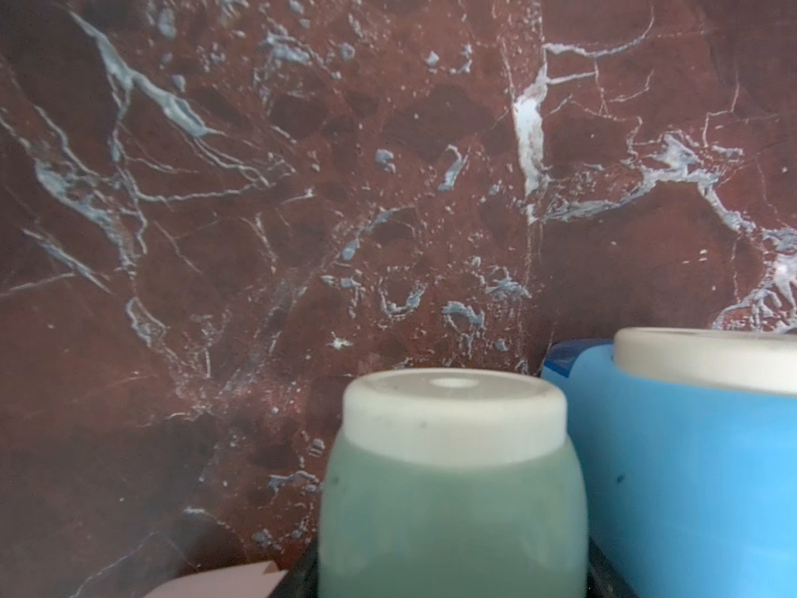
[request] Is the blue sharpener at x=727, y=494 to the gripper's left or to its right?
[reply] right
